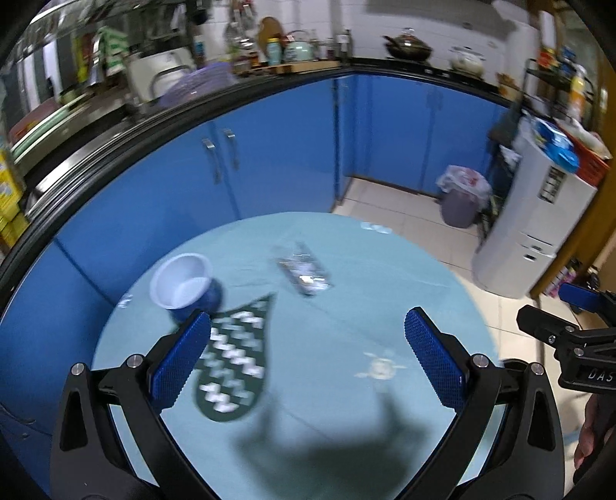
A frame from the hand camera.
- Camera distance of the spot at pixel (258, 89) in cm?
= 49.4
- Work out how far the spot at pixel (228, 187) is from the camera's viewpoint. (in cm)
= 53.0
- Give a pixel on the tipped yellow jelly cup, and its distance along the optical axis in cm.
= Can't see any tipped yellow jelly cup.
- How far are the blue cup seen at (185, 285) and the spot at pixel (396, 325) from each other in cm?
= 27.9
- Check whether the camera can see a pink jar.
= No.
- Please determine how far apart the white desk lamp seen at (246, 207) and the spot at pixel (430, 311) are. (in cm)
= Not in the image.
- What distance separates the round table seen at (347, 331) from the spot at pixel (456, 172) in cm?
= 125.2
